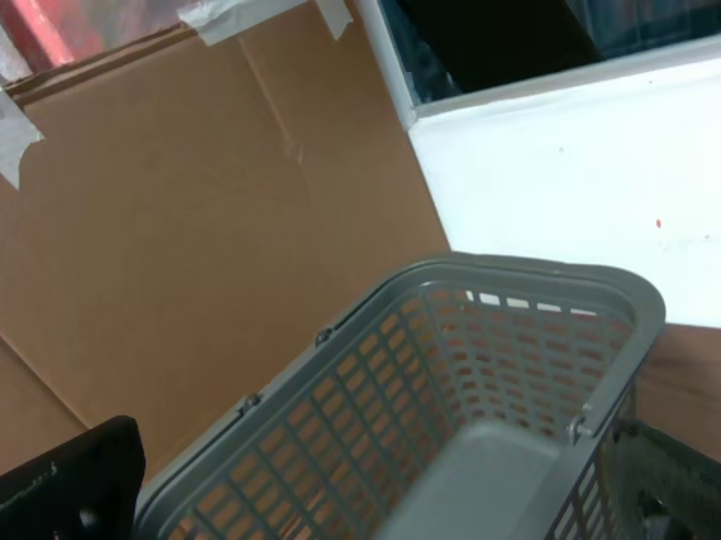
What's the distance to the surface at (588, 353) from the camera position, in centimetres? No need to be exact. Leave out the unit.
45
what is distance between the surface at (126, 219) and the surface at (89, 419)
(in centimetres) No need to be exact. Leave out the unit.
20
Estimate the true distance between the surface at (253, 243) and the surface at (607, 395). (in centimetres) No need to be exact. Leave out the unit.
43
